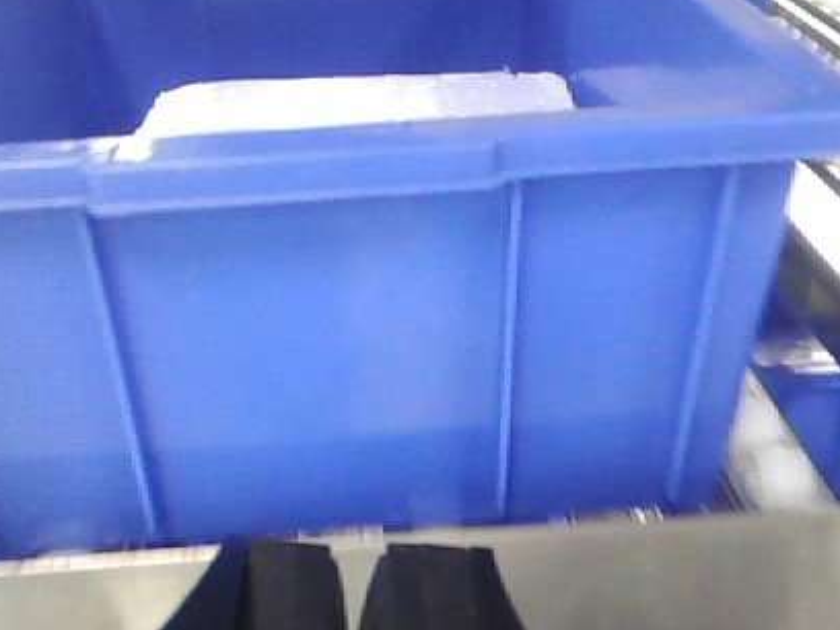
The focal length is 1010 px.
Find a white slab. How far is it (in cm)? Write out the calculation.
Location: (361, 103)
Edges: (151, 112), (566, 84)
Apparent size = sqrt((566 - 151)**2 + (112 - 84)**2) = 416 px
Physical size ~ 24.8 cm
Distance = focal length * physical size / apparent size = 1010 * 24.8 / 416 = 60.2 cm
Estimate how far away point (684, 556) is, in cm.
38.3
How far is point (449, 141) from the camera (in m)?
0.31
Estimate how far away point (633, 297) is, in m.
0.36
